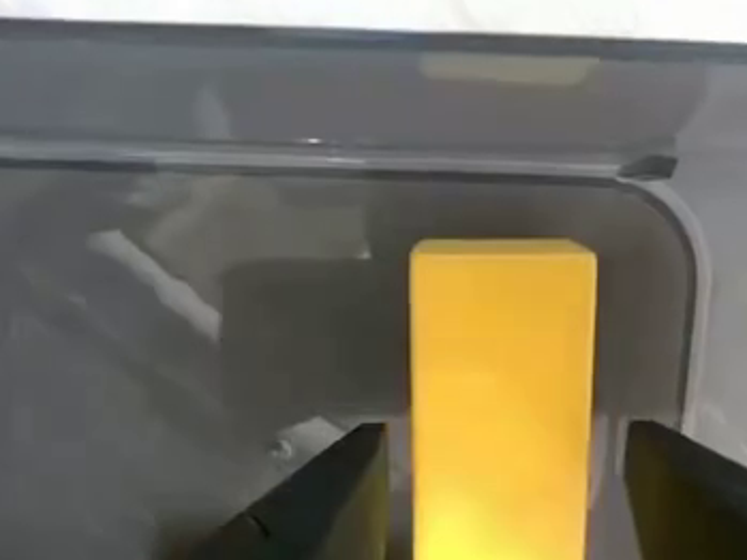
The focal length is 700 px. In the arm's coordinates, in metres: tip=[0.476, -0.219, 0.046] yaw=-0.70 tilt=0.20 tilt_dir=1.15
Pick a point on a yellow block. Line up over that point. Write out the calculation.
Yellow block: pixel (501, 415)
Where the gripper would land: (522, 454)
Offset right in the picture ~ -0.003 m
Offset up in the picture ~ 0.007 m
Picture right, in the arm's axes = (cos(yaw), sin(yaw)) = (cos(-0.70), sin(-0.70)) = (0.765, -0.644)
Picture up, in the arm's axes = (-sin(yaw), cos(yaw)) = (0.644, 0.765)
Move = offset right * picture right + offset up * picture up = -0.003 * (0.765, -0.644) + 0.007 * (0.644, 0.765) = (0.002, 0.007) m
Goal = tip + move = (0.476, -0.219) + (0.002, 0.007) = (0.478, -0.212) m
Distance to move = sqrt(0.002**2 + 0.007**2) = 0.007 m
Lined up before moving (within 0.02 m)? 0.007 < 0.02, so yes
